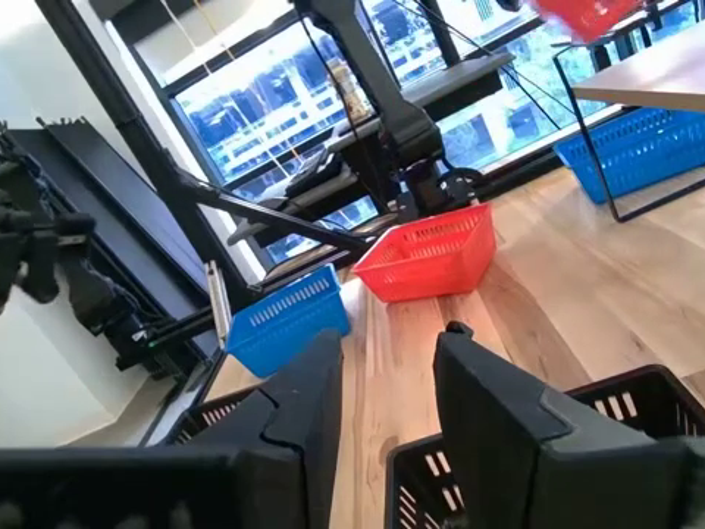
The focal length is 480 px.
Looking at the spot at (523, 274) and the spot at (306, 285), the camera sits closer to the spot at (523, 274).
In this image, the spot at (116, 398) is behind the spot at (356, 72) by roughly 163.0 cm.
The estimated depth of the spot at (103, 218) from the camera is 235.8 cm.
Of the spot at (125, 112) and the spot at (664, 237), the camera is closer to the spot at (664, 237).
